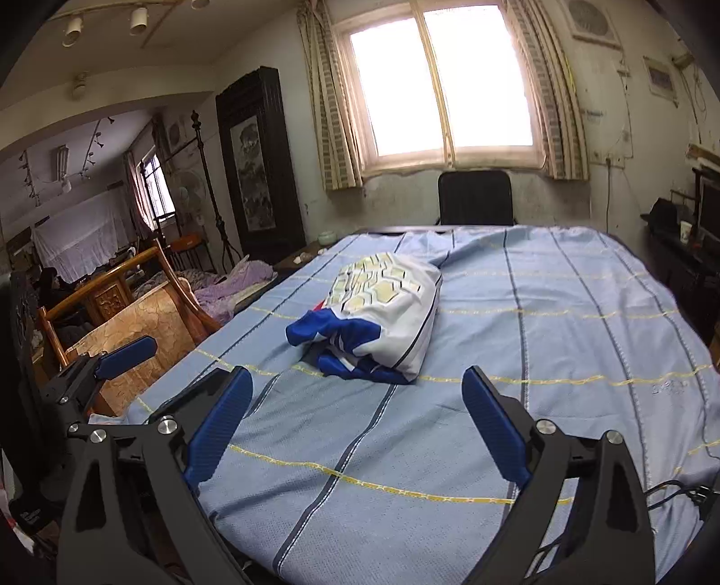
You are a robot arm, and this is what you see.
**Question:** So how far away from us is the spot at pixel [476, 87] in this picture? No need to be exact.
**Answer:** 1.1 m

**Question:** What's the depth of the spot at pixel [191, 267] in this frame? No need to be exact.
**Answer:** 2.9 m

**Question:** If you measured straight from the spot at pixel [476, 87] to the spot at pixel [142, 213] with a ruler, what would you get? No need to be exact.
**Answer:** 4.6 m

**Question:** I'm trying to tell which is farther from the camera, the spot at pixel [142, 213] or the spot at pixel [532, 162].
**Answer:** The spot at pixel [142, 213]

